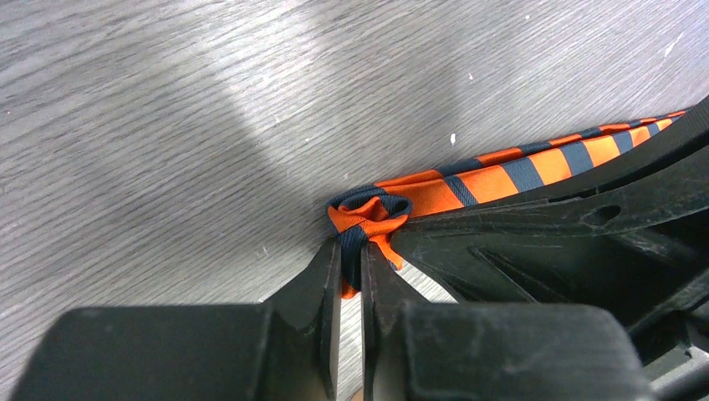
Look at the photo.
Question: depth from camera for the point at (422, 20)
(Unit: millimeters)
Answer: 144 millimeters

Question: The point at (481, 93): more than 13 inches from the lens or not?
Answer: No

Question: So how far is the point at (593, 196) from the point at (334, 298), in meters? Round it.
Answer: 0.08 meters

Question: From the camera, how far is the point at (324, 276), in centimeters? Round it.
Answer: 10 centimeters

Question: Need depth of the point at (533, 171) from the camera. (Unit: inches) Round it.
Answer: 8 inches

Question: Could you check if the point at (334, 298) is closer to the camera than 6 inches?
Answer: Yes

